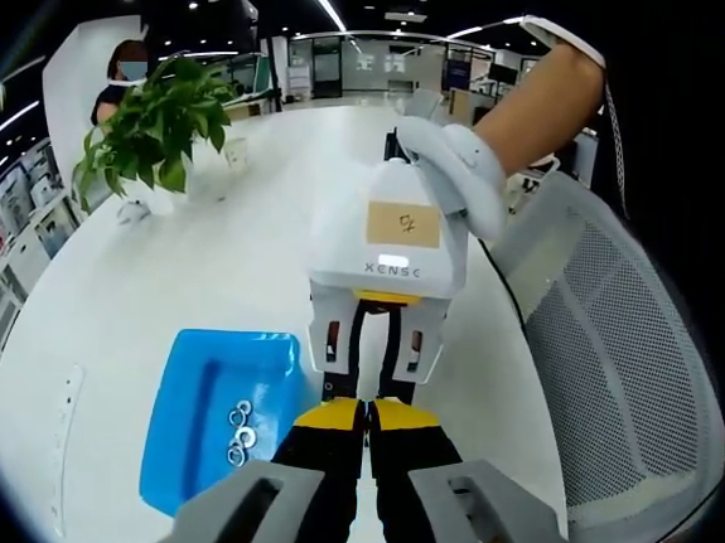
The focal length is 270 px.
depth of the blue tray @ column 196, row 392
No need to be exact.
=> 20 centimeters.
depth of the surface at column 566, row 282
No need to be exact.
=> 27 centimeters.
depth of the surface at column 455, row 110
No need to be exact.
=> 395 centimeters.
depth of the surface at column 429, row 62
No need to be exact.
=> 416 centimeters.
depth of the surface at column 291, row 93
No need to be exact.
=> 505 centimeters.
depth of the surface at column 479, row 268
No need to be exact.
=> 33 centimeters.
